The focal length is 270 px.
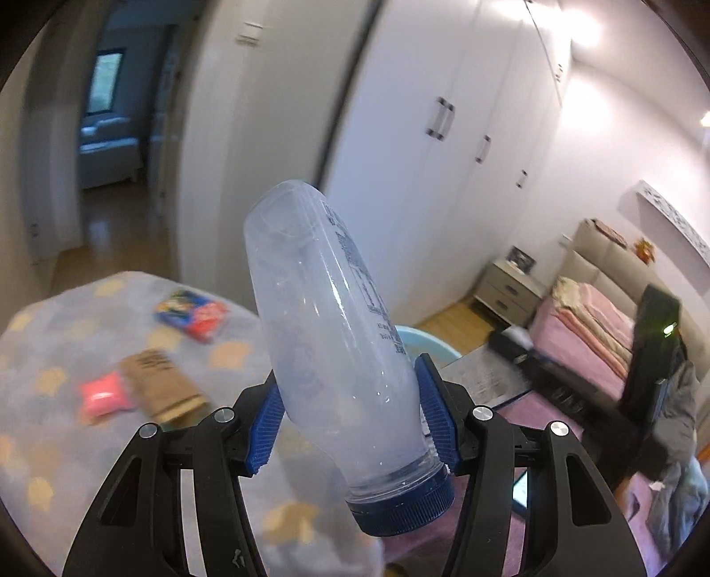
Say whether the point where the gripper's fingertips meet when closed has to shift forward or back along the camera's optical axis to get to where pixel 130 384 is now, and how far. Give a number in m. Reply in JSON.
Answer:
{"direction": "forward", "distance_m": 0.045}

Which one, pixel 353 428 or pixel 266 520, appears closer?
pixel 353 428

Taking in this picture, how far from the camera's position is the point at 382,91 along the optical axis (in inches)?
18.16

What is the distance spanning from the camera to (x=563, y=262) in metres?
1.640

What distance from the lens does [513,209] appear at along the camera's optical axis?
1702mm

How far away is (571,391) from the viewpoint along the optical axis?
10.5 cm

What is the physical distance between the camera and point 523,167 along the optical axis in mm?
1372

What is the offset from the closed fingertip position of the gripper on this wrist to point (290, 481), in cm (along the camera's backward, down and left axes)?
(-8.5, 14.9, 6.2)

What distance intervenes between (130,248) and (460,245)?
226.2cm

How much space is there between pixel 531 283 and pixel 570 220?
64.2cm

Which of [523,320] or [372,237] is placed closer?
[372,237]

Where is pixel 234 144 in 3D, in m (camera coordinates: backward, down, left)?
(-0.796, -0.529, 0.426)

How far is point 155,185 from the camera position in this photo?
6.514ft

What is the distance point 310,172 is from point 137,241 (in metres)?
1.935

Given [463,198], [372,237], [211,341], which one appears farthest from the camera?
[463,198]

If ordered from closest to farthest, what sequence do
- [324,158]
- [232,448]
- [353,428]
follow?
[232,448] → [353,428] → [324,158]

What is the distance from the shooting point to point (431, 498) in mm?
80

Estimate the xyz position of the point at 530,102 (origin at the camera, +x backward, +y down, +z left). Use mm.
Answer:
(-941, -1011, -928)

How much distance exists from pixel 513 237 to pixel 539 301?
641 mm

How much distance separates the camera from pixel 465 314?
1.964 m

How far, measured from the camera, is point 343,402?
89 millimetres

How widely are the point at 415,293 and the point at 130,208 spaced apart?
8.980 ft

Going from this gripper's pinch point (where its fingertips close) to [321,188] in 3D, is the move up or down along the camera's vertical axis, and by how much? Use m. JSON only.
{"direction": "up", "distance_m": 0.257}

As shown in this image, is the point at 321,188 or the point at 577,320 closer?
the point at 321,188

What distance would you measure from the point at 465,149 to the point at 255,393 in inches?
40.51

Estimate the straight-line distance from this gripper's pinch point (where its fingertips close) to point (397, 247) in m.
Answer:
0.827

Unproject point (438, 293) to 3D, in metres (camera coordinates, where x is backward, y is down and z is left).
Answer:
(-1.576, -0.005, -0.501)
